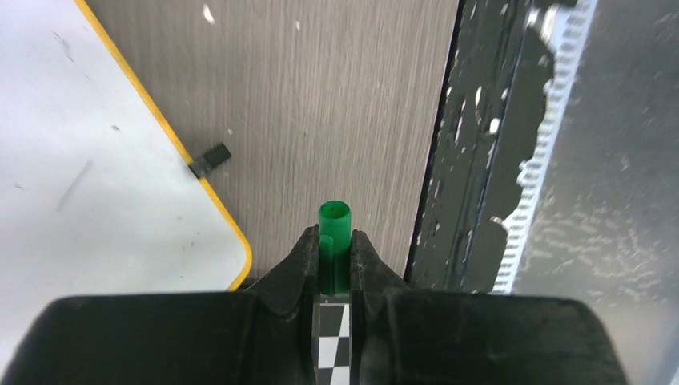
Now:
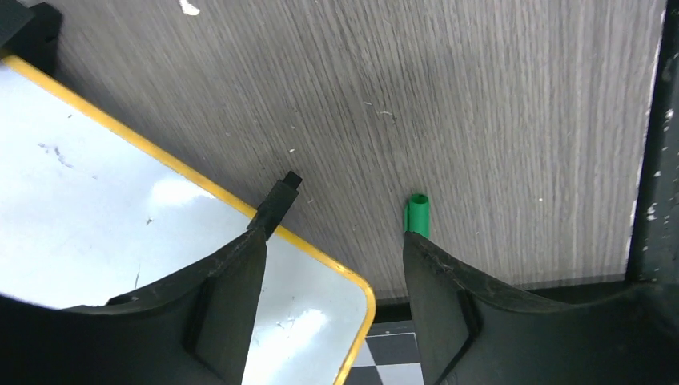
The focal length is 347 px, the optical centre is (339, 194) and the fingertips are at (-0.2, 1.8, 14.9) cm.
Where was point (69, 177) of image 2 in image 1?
[67, 66]
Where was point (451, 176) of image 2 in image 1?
[325, 184]
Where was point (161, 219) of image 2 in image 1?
[123, 131]
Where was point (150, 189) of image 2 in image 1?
[123, 106]
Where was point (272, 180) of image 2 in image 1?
[204, 148]
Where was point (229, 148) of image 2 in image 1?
[182, 111]
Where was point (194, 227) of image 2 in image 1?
[144, 148]
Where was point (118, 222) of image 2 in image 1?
[91, 115]
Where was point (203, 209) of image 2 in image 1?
[156, 140]
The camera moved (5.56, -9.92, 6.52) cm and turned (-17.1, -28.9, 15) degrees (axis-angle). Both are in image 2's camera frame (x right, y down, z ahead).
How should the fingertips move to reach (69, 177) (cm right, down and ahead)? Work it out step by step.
In image 1: (67, 66)
Lens distortion: small
Corrected for the turn = (67, 66) rotated by (17.1, 28.9, -15) degrees = (235, 29)
Disparity in x = 235 − 69 = 166 px
Pixels from centre = 235 − 339 = -104 px
Depth = (focal length × move right − pixels from centre × move ahead) / disparity = (347 × 5.56 − (-104) × 6.52) / 166 = (1929.32 − (-678.08)) / 166 = 2607.4 / 166 = 15.7 cm
Right of the camera ≈ -12.4 cm
Down from the camera ≈ -0.8 cm
Offset = (right, down, depth) − fingertips = (-12.4, -0.8, 15.7) − (-0.2, 1.8, 14.9) = (-12.2, -2.6, 0.8) cm
Between the fingers? no
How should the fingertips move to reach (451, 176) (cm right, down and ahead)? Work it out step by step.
In image 1: (325, 184)
Lens distortion: small
Corrected for the turn = (325, 184) rotated by (17.1, 28.9, -15) degrees = (498, 46)
Disparity in y = 46 − 176 = -130 px
Pixels from centre = 46 − 194 = -148 px
Depth = (focal length × move down − pixels from centre × move ahead) / disparity = (347 × (-9.92) − (-148) × 6.52) / (-130) = (-3442.24 − (-964.96)) / (-130) = -2477.28 / (-130) = 19.1 cm
Right of the camera = (x − centre x) × depth / focal length = (451 − 339) × 19.1 / 347 = 6.2 cm
Down from the camera = (y − centre y) × depth / focal length = (176 − 194) × 19.1 / 347 = -1.0 cm
Offset = (right, down, depth) − fingertips = (6.2, -1.0, 19.1) − (-0.2, 1.8, 14.9) = (6.4, -2.8, 4.2) cm
Between the fingers? no
